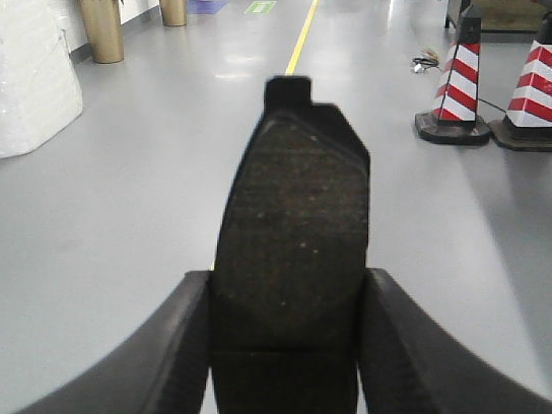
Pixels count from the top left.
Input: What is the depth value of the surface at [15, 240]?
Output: approx. 6.4 ft
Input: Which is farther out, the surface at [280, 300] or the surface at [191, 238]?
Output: the surface at [191, 238]
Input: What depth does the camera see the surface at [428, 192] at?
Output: approx. 7.1 ft
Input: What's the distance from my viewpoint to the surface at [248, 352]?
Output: approx. 0.4 ft
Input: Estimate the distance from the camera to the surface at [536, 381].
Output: approx. 4.4 ft
